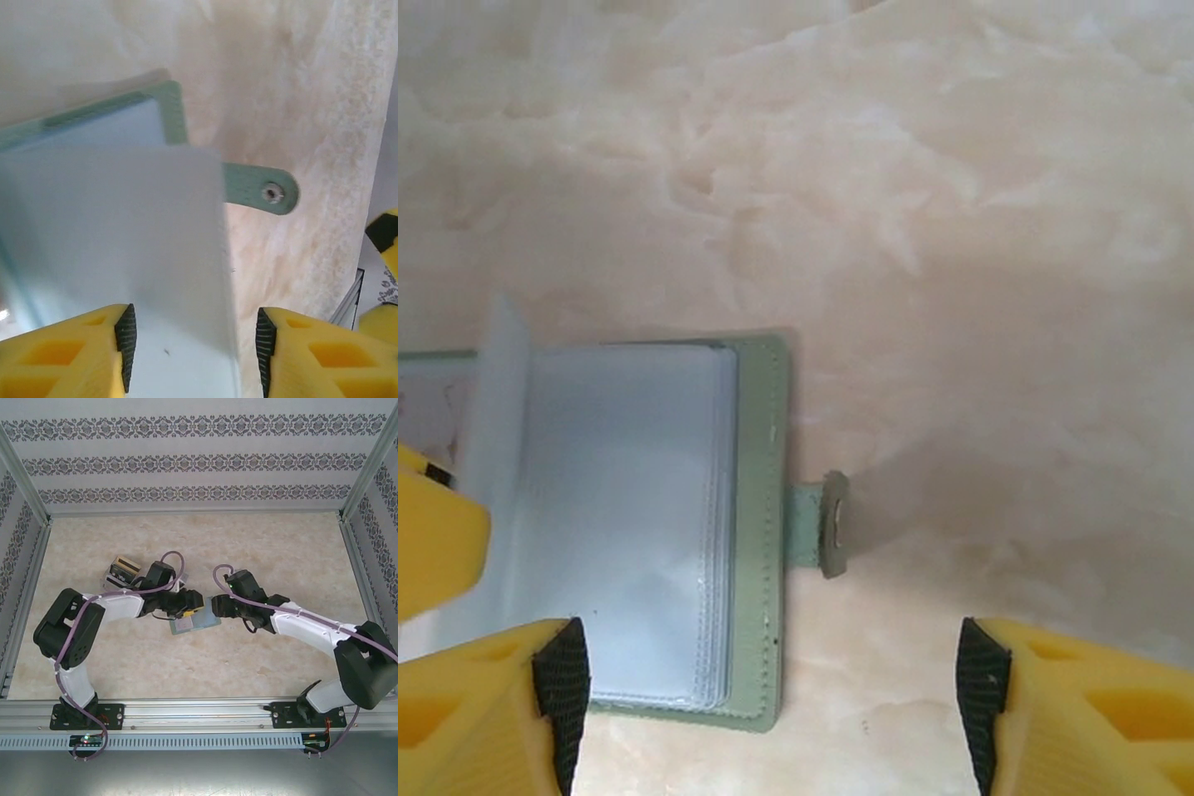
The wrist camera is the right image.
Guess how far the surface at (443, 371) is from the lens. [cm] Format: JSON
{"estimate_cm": 20.4}
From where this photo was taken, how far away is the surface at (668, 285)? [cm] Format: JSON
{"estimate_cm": 19.9}
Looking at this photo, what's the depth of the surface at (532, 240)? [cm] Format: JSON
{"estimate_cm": 21.1}
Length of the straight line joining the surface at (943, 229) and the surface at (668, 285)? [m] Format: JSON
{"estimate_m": 0.082}
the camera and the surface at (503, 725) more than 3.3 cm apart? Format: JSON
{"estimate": true}
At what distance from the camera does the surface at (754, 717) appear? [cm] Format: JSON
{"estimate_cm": 16.5}
